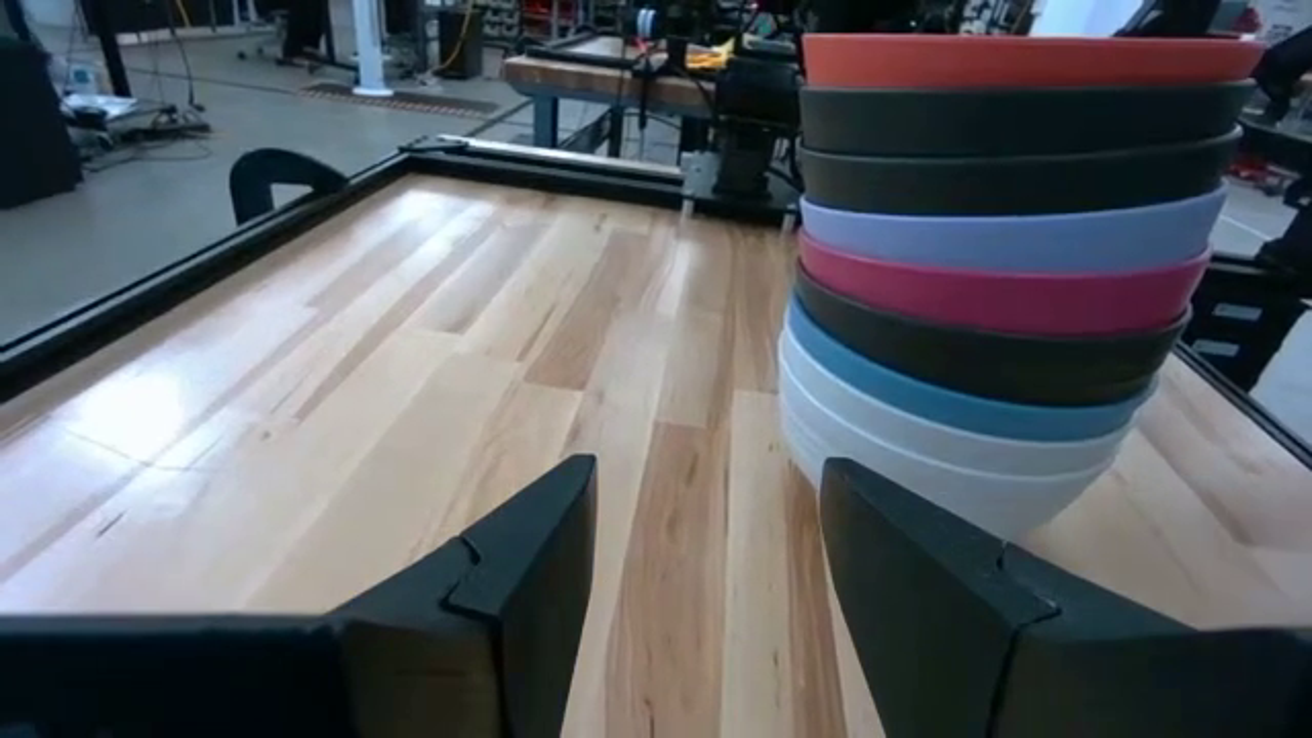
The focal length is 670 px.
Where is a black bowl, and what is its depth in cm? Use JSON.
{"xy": [1036, 370], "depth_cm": 21.5}
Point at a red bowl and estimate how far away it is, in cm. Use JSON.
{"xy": [991, 300], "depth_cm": 20.8}
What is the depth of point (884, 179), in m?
0.21
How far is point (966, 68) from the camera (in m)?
0.19
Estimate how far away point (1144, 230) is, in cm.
19.6
